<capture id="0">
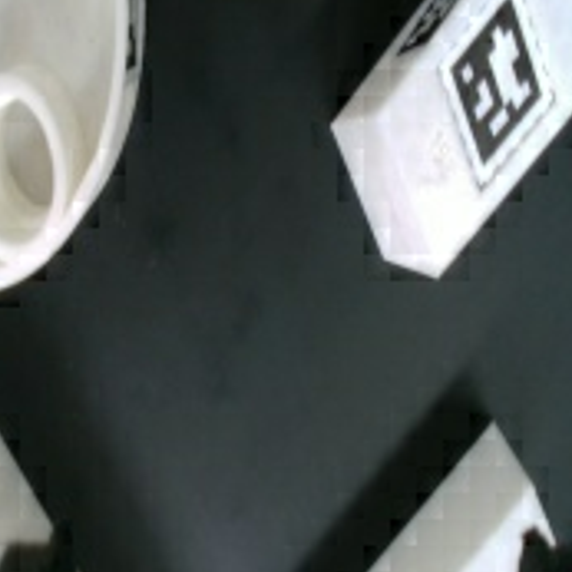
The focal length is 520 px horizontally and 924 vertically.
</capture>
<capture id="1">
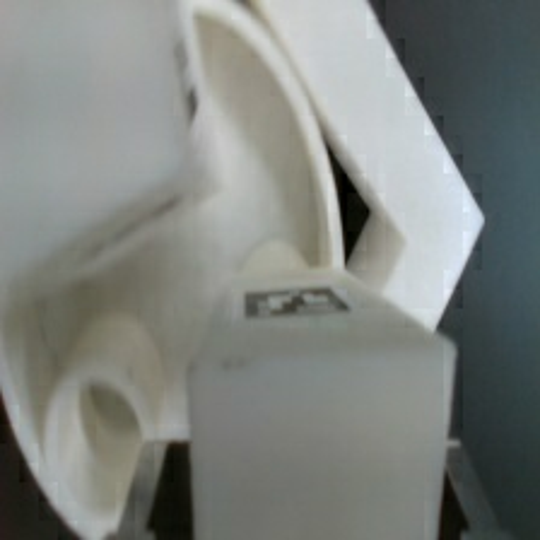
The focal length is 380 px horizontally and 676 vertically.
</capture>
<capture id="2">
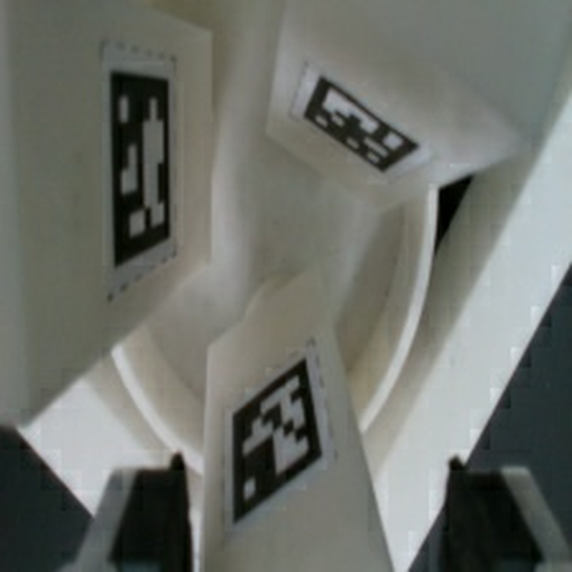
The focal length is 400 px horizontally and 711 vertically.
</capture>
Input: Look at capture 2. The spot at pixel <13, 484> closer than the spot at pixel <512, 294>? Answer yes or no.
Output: no
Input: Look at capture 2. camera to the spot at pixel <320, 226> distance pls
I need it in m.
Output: 0.138
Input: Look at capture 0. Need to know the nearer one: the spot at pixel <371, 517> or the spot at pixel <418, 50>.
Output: spot at pixel <418, 50>
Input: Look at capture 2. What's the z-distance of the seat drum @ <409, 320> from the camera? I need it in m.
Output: 0.120
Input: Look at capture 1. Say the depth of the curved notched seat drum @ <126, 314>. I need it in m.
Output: 0.134
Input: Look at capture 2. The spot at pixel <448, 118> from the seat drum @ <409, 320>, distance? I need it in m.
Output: 0.064
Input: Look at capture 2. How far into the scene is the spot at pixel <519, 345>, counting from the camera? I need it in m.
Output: 0.122
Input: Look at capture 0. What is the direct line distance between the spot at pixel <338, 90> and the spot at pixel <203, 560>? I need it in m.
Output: 0.116
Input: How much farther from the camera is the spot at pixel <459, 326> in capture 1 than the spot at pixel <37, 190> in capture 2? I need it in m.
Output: 0.108
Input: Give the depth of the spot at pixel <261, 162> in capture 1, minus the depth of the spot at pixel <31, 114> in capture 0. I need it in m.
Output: -0.042
